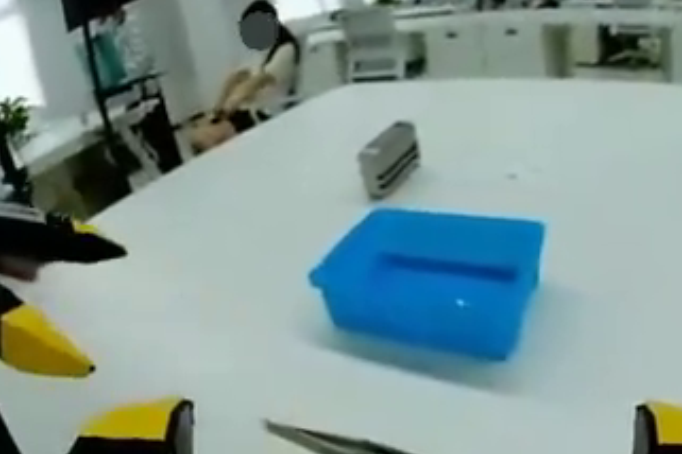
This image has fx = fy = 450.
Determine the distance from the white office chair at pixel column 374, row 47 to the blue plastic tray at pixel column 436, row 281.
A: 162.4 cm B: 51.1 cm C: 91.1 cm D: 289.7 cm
D
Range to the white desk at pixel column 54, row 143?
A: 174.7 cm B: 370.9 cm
A
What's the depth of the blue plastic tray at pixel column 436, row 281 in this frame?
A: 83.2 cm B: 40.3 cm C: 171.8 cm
B
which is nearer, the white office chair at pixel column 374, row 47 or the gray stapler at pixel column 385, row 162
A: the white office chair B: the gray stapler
B
